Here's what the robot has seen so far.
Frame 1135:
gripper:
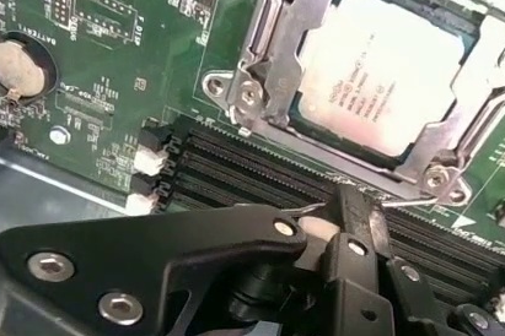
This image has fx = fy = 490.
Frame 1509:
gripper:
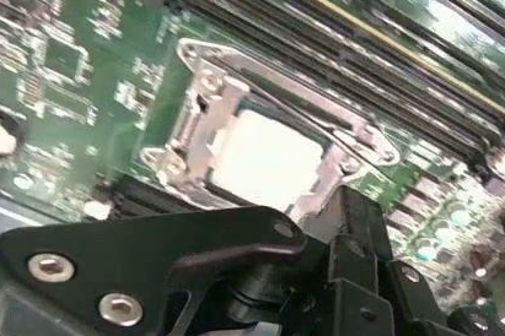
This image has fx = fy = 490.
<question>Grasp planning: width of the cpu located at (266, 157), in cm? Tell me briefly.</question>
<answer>To fit around the cpu located at (266, 157), the fingers should spread 4.5 centimetres.</answer>
